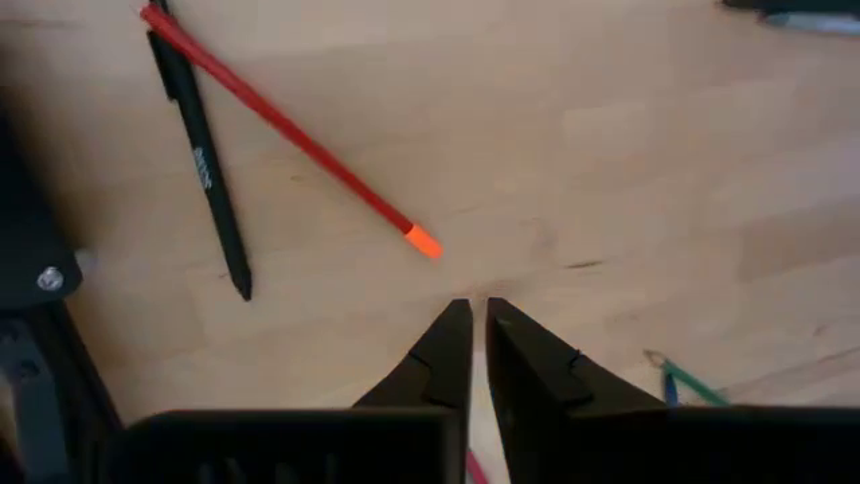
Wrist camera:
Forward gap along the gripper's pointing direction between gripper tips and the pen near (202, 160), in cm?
11.0 cm
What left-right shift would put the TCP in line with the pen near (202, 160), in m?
left 0.121 m
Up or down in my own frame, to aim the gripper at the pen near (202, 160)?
up
